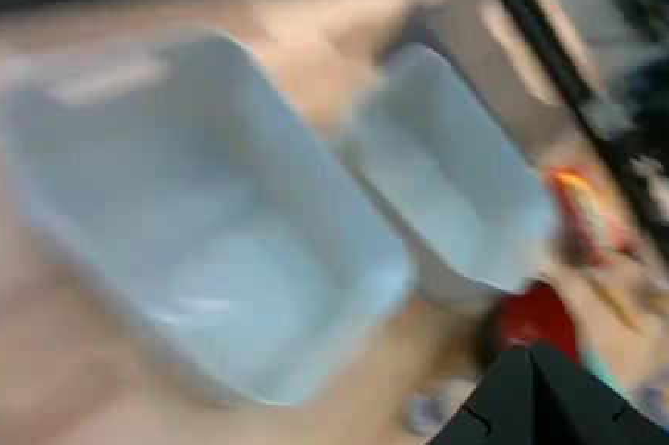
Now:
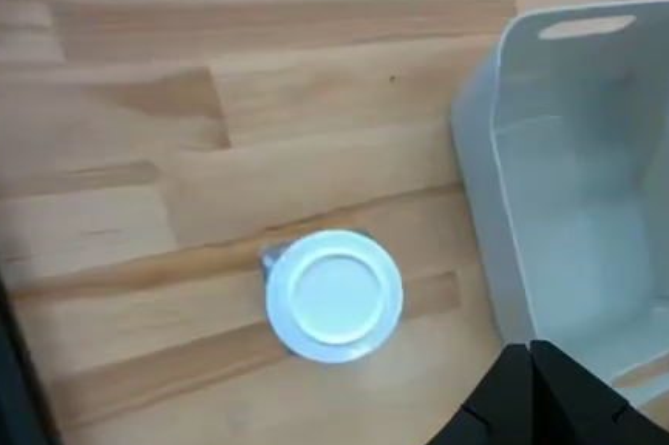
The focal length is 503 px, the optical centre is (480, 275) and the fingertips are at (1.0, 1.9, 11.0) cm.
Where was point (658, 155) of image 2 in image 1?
[267, 173]
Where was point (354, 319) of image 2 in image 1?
out of view
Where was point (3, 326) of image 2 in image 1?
out of view
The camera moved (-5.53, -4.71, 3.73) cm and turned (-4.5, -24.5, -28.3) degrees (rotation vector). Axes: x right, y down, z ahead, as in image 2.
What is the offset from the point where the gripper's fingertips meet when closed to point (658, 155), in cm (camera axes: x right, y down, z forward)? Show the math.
In image 1: (267, 173)
Lens distortion: small
Without the rotation = (267, 173) rotated by (4.5, 24.5, 28.3) degrees = (563, 104)
Disparity in x = 563 - 658 = -95 px
Pixels from centre = 563 - 480 = 83 px
Depth = (focal length * move right - pixels from centre * move ahead) / disparity = (503 * (-5.53) - 83 * 3.73) / (-95) = (-2781.59 - 309.59) / (-95) = -3091.18 / (-95) = 32.5 cm
Right of the camera = (x - centre x) * depth / focal length = (658 - 480) * 32.5 / 503 = 11.5 cm
Down from the camera = (y - centre y) * depth / focal length = (155 - 275) * 32.5 / 503 = -7.8 cm
From the fingertips = (right, down, depth) - fingertips = (11.5, -7.8, 32.5) - (1.0, 1.9, 11.0) = (10.5, -9.7, 21.5) cm
Between the fingers? no
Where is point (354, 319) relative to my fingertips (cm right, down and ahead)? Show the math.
In image 1: out of view, so can't triangulate
Depth: about 16.5 cm
Right of the camera = (x - centre x) * depth / focal length = (354 - 480) * 16.5 / 503 = -4.1 cm
Down from the camera = (y - centre y) * depth / focal length = (319 - 275) * 16.5 / 503 = 1.4 cm
From the fingertips = (right, down, depth) - fingertips = (-4.1, 1.4, 16.5) - (1.0, 1.9, 11.0) = (-5.1, -0.5, 5.5) cm
Between the fingers? no
